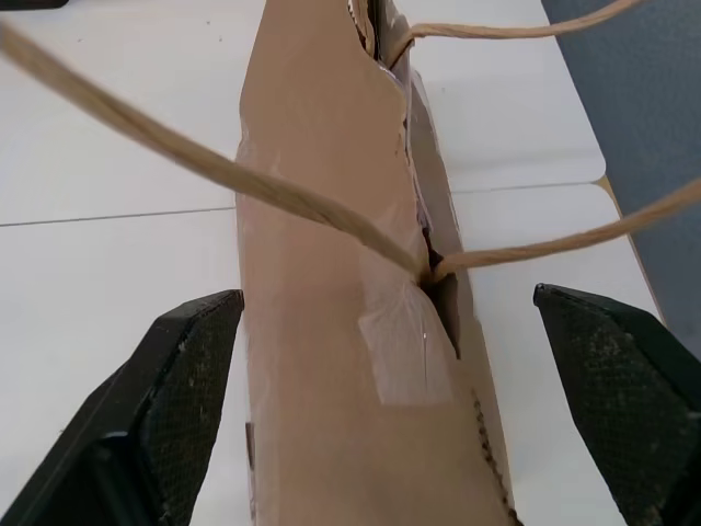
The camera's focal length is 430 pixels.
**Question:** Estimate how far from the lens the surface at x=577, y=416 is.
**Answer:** 8.5 centimetres

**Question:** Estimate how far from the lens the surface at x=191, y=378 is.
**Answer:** 7.2 centimetres

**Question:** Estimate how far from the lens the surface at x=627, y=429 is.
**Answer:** 7.0 centimetres

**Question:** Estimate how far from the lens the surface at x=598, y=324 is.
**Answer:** 7.8 centimetres

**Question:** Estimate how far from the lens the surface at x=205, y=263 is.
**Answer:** 23.8 centimetres

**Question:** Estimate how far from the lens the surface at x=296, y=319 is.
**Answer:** 12.2 centimetres

